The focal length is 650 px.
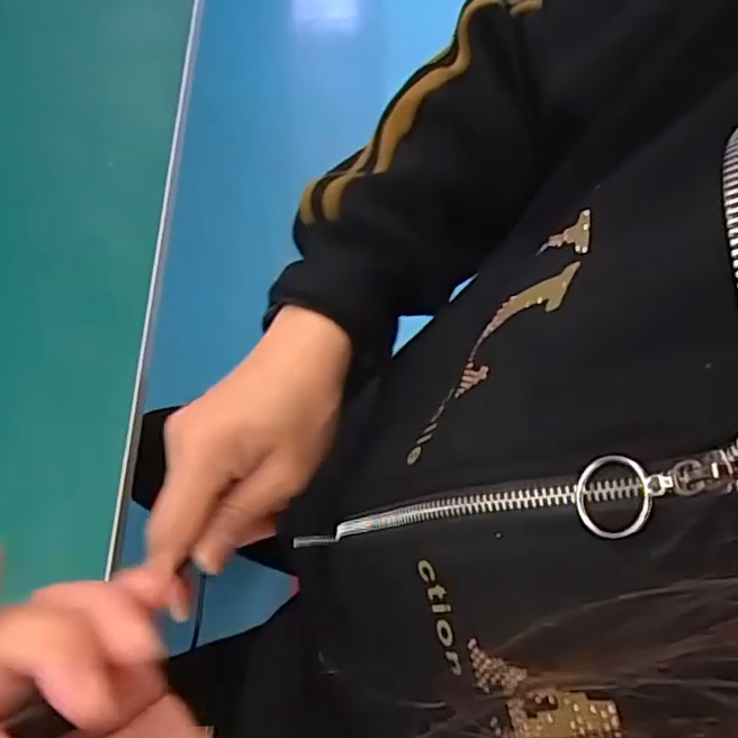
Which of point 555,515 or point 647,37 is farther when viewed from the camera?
point 647,37

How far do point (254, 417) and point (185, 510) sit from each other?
48mm

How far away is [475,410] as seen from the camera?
22.7 cm

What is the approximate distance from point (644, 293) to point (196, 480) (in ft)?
0.589

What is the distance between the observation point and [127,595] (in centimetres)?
18.1

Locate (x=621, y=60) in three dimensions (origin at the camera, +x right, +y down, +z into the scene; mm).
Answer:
(89, -109, 245)

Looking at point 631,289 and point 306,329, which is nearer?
point 631,289

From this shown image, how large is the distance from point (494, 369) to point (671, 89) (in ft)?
0.339

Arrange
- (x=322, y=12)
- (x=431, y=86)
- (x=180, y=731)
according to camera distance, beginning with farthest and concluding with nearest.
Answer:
1. (x=322, y=12)
2. (x=431, y=86)
3. (x=180, y=731)

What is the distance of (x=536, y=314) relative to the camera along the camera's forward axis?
0.220 metres

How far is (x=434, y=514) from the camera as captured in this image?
225 millimetres

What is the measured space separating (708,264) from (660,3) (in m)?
0.115

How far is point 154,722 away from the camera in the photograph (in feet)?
0.606

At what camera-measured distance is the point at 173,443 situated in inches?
10.71

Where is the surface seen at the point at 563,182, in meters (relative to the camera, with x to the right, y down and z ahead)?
(0.078, -0.075, 0.276)

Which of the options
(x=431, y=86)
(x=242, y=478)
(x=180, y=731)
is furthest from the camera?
(x=431, y=86)

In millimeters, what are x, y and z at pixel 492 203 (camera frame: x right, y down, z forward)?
(54, -74, 302)

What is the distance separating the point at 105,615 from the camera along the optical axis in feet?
0.564

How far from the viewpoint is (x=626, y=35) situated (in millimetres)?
248

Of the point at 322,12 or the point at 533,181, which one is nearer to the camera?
the point at 533,181

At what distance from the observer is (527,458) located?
7.98 inches

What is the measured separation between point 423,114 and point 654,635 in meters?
0.263

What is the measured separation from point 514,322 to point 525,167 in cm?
10.1
